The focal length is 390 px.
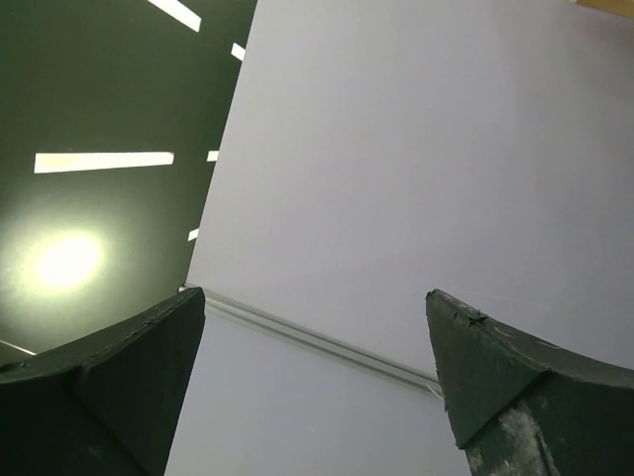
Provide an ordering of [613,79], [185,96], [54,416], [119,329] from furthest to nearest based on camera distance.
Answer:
[185,96] > [613,79] > [119,329] > [54,416]

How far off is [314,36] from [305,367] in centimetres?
62.7

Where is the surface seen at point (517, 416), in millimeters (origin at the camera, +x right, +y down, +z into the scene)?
(42, 37, 81)

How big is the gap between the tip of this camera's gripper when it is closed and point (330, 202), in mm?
605

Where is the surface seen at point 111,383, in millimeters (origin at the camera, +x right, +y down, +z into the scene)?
(-44, 30, 81)

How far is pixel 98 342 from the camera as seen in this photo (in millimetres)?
84

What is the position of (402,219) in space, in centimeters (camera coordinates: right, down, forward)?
(15.9, -4.1, 73.2)

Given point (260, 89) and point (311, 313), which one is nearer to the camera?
point (260, 89)

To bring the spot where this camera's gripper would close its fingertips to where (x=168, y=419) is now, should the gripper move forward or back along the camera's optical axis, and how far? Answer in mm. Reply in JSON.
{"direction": "back", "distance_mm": 36}

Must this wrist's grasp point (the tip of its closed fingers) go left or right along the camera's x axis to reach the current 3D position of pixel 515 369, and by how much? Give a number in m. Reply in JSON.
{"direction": "right", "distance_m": 0.044}

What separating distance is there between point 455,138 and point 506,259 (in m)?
0.25

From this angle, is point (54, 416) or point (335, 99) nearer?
point (54, 416)

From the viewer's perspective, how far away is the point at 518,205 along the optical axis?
2.269 ft

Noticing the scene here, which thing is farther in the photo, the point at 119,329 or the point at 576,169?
the point at 576,169

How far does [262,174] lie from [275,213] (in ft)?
0.27

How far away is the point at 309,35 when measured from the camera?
2.208ft

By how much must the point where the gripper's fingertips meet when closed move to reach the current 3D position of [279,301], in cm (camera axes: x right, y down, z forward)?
(-8.0, 10.8, 67.0)

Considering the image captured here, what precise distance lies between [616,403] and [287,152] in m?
0.71

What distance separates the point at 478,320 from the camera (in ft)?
0.34

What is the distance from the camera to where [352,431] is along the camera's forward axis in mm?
789

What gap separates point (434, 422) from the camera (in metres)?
0.76

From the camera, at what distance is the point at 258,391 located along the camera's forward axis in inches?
31.69

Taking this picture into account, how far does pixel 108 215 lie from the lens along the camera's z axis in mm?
763

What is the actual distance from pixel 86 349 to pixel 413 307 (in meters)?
0.74

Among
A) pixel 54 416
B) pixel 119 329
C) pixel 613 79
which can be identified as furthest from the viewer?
pixel 613 79

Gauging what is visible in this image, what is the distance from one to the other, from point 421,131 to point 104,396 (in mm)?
687

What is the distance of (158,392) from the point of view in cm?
10.6
